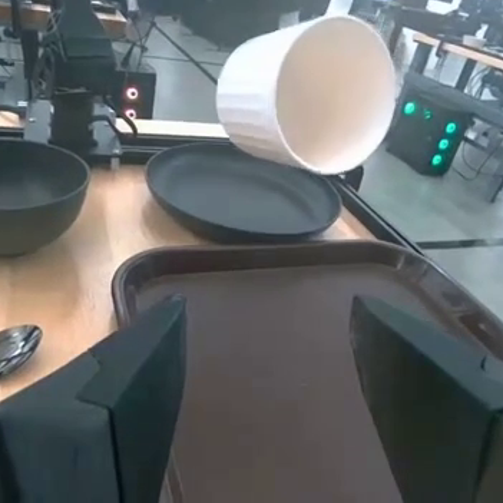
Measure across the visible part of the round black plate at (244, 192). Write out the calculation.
Actual span ≈ 23.4 cm
Opposite edges: (147, 166), (324, 229)
Span in the image = √((324 - 147)² + (229 - 166)²) = 188 px
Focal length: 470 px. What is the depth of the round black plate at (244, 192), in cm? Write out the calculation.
Depth = focal length × actual span / span in the image = 470 × 23.4 / 188 = 58.5 cm
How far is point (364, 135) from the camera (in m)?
0.287
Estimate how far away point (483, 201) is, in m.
3.160
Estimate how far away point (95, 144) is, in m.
0.632
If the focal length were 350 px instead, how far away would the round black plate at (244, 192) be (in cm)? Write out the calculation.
Depth = focal length × actual span / span in the image = 350 × 23.4 / 188 = 43.6 cm
